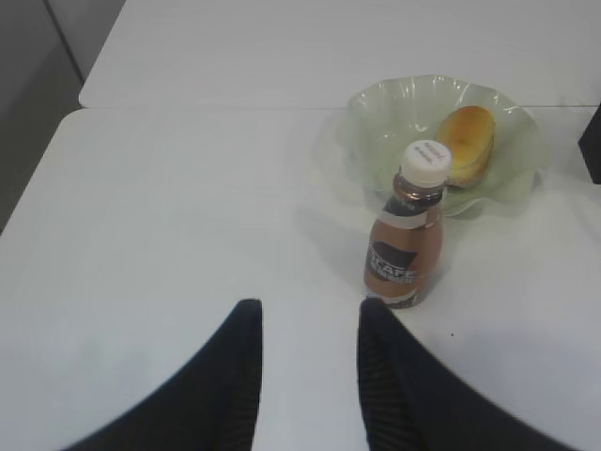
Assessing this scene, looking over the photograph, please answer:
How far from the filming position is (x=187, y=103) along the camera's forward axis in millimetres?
623

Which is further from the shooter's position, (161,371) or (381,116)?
(381,116)

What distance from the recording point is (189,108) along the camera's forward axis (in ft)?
2.02

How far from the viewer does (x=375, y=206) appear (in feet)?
1.64

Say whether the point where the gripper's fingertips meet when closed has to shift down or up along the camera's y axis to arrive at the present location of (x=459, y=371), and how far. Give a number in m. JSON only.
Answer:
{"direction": "down", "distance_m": 0.101}

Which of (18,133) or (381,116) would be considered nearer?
(381,116)

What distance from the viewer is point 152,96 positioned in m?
0.63

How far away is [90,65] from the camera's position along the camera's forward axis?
4.005ft

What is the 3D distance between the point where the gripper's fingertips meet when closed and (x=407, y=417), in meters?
0.05

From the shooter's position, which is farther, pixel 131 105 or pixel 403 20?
pixel 403 20

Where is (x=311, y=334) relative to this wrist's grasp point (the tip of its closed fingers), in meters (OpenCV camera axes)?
(0.007, 0.078, 0.285)

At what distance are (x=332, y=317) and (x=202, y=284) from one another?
0.420ft

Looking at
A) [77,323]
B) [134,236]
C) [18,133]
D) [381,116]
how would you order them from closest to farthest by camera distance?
1. [77,323]
2. [134,236]
3. [381,116]
4. [18,133]

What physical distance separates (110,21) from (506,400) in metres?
1.15

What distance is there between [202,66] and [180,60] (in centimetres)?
3.7

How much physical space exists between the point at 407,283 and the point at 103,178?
14.25 inches

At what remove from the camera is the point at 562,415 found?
1.176ft

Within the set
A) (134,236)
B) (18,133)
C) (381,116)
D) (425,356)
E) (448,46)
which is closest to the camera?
(425,356)

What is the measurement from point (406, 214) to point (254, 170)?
0.25m

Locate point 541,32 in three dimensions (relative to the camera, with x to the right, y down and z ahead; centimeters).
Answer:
(37.4, -27.7, 72.5)

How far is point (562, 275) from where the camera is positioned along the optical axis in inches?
17.33

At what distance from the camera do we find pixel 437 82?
0.56 m

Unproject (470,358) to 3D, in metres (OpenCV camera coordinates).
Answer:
(0.141, 0.124, 0.390)

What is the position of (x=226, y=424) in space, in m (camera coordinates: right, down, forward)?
(-0.012, 0.034, 0.075)

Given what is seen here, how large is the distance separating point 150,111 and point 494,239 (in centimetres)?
44.8

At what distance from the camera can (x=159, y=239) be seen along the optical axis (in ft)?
1.56

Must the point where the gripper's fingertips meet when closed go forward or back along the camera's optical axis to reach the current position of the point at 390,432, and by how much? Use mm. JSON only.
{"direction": "back", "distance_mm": 36}
